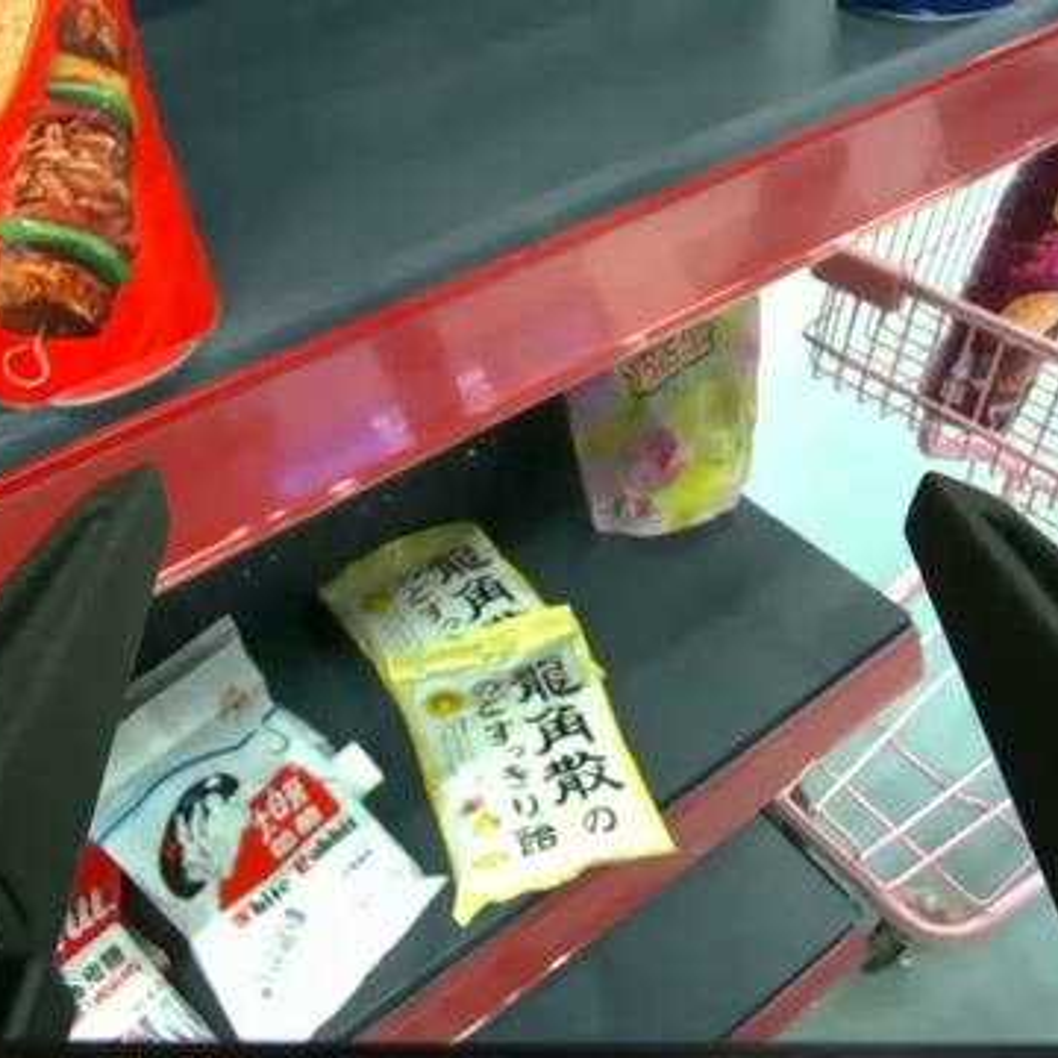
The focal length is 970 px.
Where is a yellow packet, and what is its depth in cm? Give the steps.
Pixel: (548, 812)
Edges: (431, 790), (614, 725)
Span in pixels = √((614 - 431)² + (790 - 725)²) = 194 px
True span ≈ 12.1 cm
Depth = focal length · true span / span in pixels = 970 · 12.1 / 194 = 60.5 cm
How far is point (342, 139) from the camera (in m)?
0.331
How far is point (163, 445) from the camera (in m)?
0.231
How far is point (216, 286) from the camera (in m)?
0.261
